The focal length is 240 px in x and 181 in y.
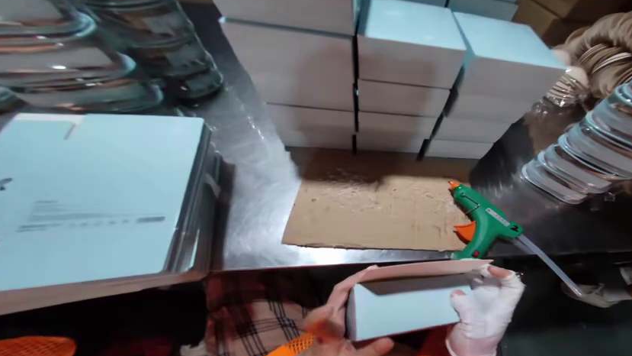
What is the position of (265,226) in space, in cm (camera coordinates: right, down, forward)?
(-7.8, 10.7, 44.9)

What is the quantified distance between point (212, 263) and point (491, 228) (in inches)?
17.62

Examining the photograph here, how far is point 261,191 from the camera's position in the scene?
1.645ft

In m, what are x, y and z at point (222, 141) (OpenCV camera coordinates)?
(-0.178, -0.097, 0.636)

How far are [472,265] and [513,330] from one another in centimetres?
123.1

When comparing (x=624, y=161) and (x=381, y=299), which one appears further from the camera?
(x=624, y=161)

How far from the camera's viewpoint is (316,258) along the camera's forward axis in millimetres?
390

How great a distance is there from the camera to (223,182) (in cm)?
53.6

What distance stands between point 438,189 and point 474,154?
14.4cm

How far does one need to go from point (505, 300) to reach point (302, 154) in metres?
0.49

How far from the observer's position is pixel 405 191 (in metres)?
0.45

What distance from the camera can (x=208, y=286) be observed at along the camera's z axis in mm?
534

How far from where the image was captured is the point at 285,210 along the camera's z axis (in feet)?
1.51

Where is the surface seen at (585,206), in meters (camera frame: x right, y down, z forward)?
(0.570, 0.068, 0.360)

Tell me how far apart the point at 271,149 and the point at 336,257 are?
334mm

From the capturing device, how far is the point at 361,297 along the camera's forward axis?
9.00 inches

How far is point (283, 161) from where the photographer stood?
551 mm

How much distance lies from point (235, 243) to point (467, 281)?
0.36m

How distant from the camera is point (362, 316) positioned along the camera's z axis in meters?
0.21
